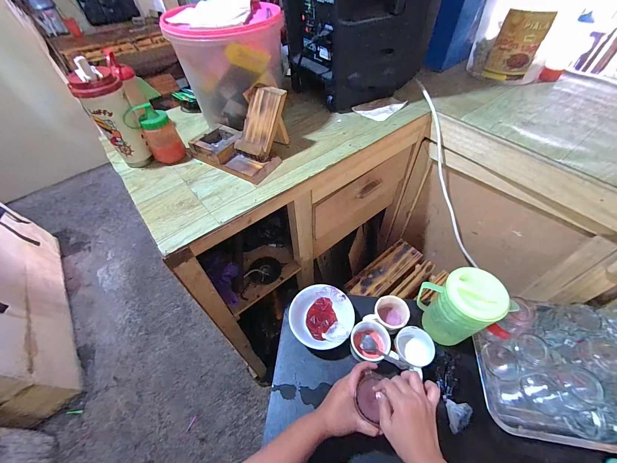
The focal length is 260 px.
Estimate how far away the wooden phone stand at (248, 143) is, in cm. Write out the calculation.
Edges: (201, 161), (286, 91)
Actual size ≈ 25.0 cm
Apparent size = √((286 − 201)² + (161 − 91)²) = 110 px
Depth = focal length × actual size / apparent size = 260 × 25.0 / 110 = 59.1 cm
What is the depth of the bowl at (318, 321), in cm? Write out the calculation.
Edges: (287, 317), (355, 317)
Actual size ≈ 17.0 cm
Apparent size = 355 − 287 = 68 px
Depth = focal length × actual size / apparent size = 260 × 17.0 / 68 = 65.0 cm
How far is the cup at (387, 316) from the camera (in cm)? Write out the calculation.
Edges: (374, 305), (408, 321)
Actual size ≈ 9.1 cm
Apparent size = √((408 − 374)² + (321 − 305)²) = 38 px
Depth = focal length × actual size / apparent size = 260 × 9.1 / 38 = 62.3 cm
